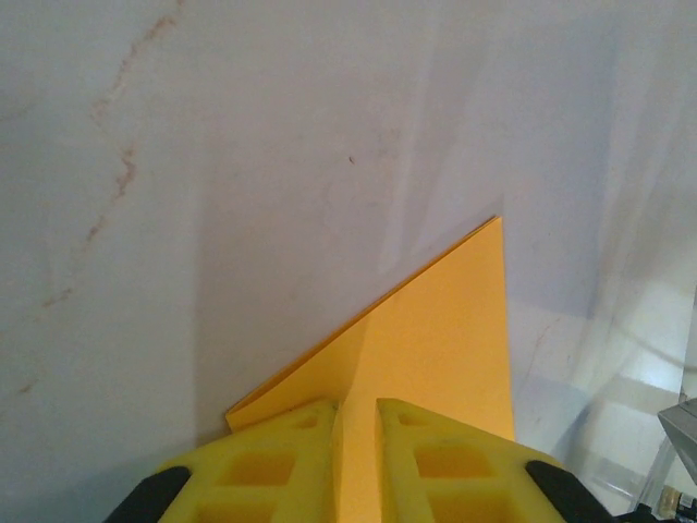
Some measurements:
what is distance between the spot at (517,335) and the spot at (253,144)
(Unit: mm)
My estimate is 126 mm.
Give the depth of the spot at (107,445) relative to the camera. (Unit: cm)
That's 6.3 cm.
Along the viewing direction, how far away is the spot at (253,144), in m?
Its depth is about 0.072 m.
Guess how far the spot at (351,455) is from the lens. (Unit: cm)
Somewhere near 10.2 cm.
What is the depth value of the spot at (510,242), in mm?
That's 143 mm.
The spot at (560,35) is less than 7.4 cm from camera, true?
Nope
